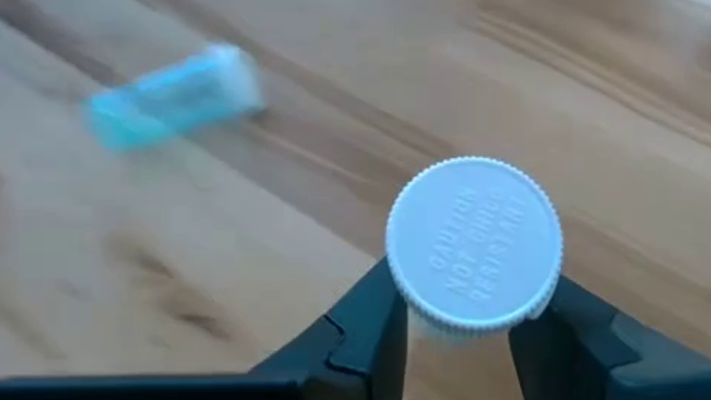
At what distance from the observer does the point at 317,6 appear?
0.229 m

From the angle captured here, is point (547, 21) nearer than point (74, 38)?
Yes

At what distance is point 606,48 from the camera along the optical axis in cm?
18.5

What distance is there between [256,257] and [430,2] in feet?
0.438

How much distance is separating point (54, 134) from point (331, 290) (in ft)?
0.501

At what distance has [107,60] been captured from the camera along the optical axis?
24.7cm

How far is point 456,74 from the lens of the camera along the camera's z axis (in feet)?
0.648

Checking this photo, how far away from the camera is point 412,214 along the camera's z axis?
73mm

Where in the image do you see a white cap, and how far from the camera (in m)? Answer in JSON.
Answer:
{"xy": [472, 242], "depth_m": 0.070}

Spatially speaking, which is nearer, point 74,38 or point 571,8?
point 571,8

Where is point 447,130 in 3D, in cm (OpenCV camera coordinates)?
(3.6, -2.8, 18.9)

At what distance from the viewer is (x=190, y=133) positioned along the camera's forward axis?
0.716 feet

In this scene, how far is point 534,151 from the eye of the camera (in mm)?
176

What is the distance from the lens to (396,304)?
80 mm

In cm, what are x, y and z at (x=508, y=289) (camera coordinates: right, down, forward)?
(2.2, 1.3, 6.6)

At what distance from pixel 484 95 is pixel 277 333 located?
0.390 feet

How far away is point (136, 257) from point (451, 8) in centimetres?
16.7

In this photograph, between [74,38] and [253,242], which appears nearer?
[253,242]
